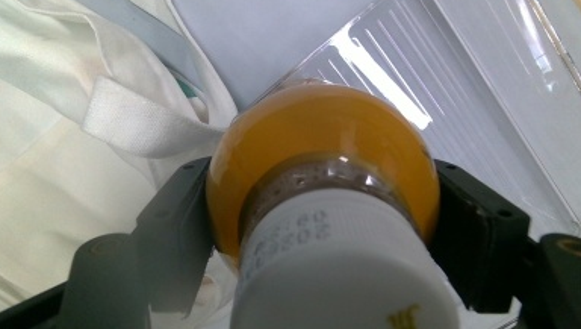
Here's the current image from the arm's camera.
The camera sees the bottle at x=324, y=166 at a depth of 7 centimetres.
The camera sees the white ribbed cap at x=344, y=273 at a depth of 5 centimetres.
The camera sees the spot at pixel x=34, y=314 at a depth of 6 centimetres.
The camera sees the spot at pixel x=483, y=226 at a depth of 7 centimetres.
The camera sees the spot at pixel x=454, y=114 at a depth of 25 centimetres.
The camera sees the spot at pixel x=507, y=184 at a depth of 27 centimetres.
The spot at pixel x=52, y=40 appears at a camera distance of 17 centimetres.
